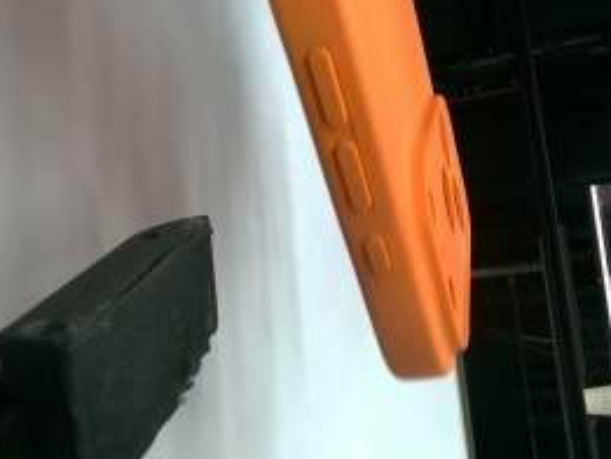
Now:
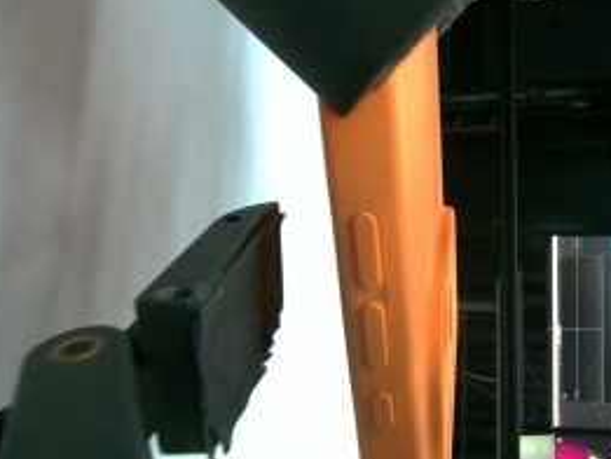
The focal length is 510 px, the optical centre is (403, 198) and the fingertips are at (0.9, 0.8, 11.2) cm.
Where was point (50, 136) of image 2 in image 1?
[40, 87]
